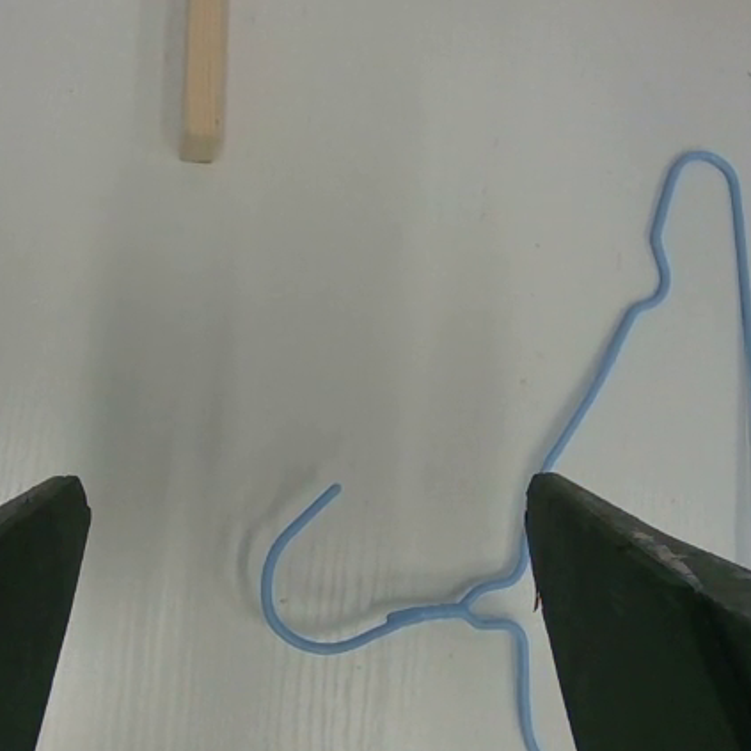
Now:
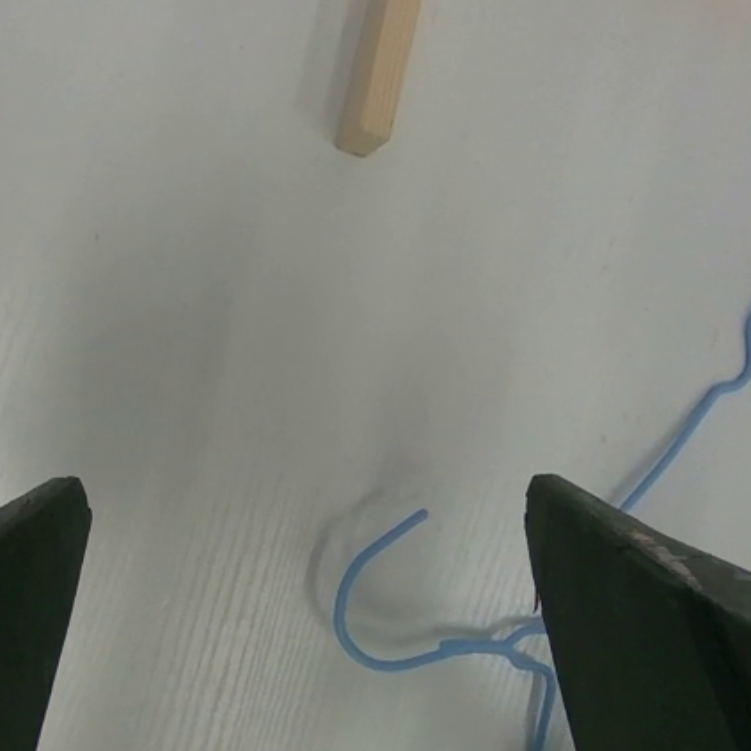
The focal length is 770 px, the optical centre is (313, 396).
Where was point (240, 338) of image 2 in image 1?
[122, 356]
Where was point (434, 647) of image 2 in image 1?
[381, 620]
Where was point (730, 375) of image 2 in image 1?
[646, 292]
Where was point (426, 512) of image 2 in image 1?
[339, 486]
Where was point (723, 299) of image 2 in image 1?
[617, 218]
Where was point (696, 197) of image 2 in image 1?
[563, 127]
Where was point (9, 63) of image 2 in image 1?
out of view
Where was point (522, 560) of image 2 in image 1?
[463, 517]
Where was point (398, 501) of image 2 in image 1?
[317, 482]
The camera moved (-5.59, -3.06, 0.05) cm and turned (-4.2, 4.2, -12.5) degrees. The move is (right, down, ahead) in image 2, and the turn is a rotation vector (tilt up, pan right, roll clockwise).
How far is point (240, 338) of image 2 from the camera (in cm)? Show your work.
Match in image 1: (122, 356)
Lens distortion: small
Corrected for the turn = (122, 356) rotated by (4.2, -4.2, 12.5) degrees = (79, 250)
Disparity in x = 79 − 240 = -161 px
Pixels from centre = 79 − 313 = -234 px
Depth = (focal length × move right − pixels from centre × move ahead) / disparity = (770 × (-5.59) − (-234) × 0.05) / (-161) = (-4304.3 − (-11.7)) / (-161) = -4292.6 / (-161) = 26.7 cm
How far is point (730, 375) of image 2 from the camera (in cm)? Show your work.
Match in image 1: (646, 292)
Lens distortion: small
Corrected for the turn = (646, 292) rotated by (4.2, -4.2, 12.5) degrees = (604, 306)
Disparity in x = 604 − 730 = -126 px
Pixels from centre = 604 − 313 = 291 px
Depth = (focal length × move right − pixels from centre × move ahead) / disparity = (770 × (-5.59) − 291 × 0.05) / (-126) = (-4304.3 − 14.55) / (-126) = -4318.85 / (-126) = 34.3 cm
